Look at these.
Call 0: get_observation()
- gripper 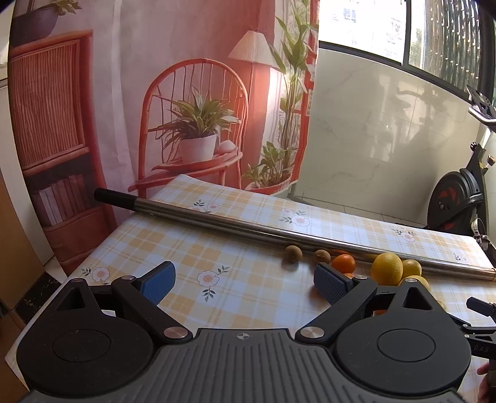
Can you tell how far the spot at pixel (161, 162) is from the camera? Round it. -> 64 cm
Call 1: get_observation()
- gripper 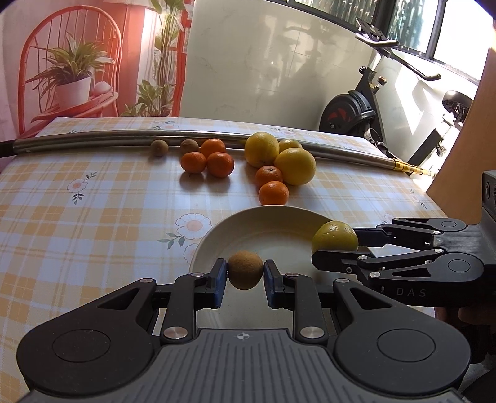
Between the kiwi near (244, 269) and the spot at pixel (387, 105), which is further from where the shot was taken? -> the spot at pixel (387, 105)
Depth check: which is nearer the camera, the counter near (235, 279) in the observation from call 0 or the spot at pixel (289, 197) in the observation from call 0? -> the counter near (235, 279) in the observation from call 0
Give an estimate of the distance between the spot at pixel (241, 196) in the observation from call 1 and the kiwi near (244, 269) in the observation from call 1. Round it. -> 17 cm
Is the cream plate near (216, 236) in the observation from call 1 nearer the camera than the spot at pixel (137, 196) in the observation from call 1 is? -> yes
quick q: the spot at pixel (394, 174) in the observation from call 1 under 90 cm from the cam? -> yes
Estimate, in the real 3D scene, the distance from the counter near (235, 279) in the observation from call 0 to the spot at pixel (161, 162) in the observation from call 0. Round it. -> 46 cm
